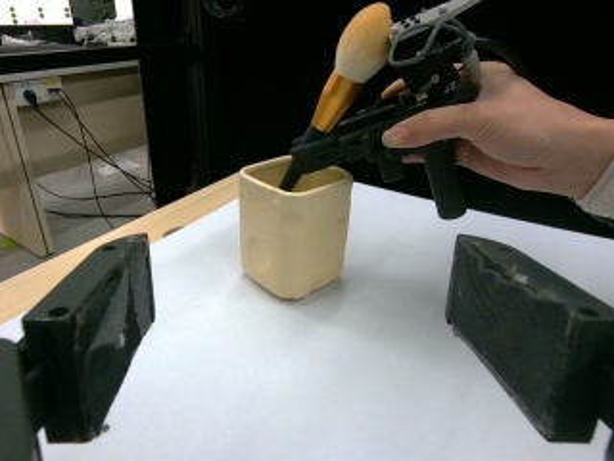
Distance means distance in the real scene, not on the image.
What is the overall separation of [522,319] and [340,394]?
241 mm

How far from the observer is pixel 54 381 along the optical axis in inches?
2.56

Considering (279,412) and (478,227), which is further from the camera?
(478,227)

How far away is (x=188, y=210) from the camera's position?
0.587 m

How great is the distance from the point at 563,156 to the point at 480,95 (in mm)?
69

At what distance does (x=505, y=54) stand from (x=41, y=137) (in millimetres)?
1577

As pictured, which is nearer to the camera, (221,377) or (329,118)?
(221,377)

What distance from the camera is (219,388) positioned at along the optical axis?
29.5 cm

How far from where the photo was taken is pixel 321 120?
34.9 centimetres

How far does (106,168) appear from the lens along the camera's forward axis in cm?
238.9

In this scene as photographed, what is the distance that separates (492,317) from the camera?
0.292 ft

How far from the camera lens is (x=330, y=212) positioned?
0.357m

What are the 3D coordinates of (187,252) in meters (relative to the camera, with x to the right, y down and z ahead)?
(-0.133, 0.024, 0.451)

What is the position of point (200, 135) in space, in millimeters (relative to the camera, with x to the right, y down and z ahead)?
(-367, -326, 1403)

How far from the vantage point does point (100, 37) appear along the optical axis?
63.44 inches

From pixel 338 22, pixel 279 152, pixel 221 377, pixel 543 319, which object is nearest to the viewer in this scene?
pixel 543 319

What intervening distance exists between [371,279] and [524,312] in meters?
0.350

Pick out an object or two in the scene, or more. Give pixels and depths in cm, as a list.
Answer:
- cup (294, 231): 34.3 cm
